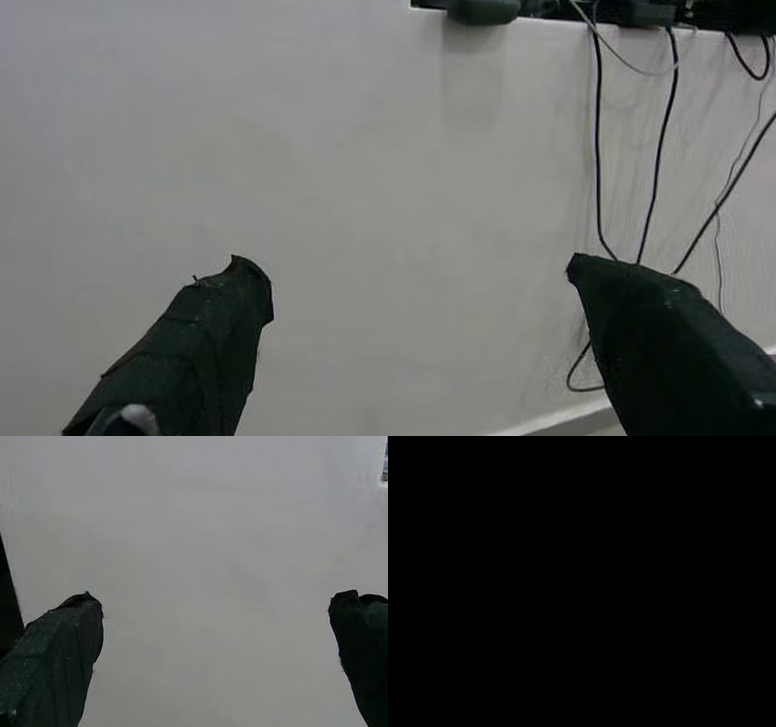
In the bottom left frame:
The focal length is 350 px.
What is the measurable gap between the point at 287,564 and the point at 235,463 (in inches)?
6.21

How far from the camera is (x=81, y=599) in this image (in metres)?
0.098

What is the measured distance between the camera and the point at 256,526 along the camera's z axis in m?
0.504

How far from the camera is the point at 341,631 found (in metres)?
0.098

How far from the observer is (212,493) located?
0.511 meters

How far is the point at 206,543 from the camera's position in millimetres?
547

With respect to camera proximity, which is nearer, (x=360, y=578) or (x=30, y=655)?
(x=30, y=655)

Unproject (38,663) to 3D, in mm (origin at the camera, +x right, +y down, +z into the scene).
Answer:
(-30, 16, 67)

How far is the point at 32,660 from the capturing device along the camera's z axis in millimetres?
68

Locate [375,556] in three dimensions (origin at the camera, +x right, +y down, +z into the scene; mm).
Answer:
(231, -32, 453)

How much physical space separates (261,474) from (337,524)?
0.119 metres

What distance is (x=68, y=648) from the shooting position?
0.080m

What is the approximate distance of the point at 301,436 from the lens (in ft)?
1.427

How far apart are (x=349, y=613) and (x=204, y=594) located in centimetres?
49.0

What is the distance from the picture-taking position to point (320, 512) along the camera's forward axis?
0.461 metres

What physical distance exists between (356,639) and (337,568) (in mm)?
419

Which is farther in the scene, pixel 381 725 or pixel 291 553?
pixel 291 553

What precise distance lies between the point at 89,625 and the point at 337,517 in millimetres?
429

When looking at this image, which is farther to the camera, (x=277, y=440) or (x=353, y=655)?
(x=277, y=440)

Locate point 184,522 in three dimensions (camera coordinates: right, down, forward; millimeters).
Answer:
(-15, -91, 548)

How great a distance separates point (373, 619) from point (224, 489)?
44.0cm
